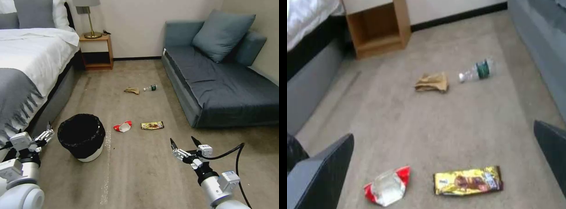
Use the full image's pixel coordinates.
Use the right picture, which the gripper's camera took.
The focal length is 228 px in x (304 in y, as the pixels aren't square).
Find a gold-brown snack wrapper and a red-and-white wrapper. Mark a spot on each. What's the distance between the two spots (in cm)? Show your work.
Gold-brown snack wrapper: at (468, 181), depth: about 68.3 cm
Red-and-white wrapper: at (387, 186), depth: about 71.4 cm
Gap in the image plane: about 24.8 cm
Depth gap = 71.4 - 68.3 = 3.1 cm
Straight-line distance = sqrt(gap in the image plane^2 + depth gap^2) = sqrt(24.8^2 + 3.1^2) = 25.0 cm
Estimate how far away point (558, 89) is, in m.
0.774
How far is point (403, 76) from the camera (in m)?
1.386
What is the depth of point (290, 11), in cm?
117.2
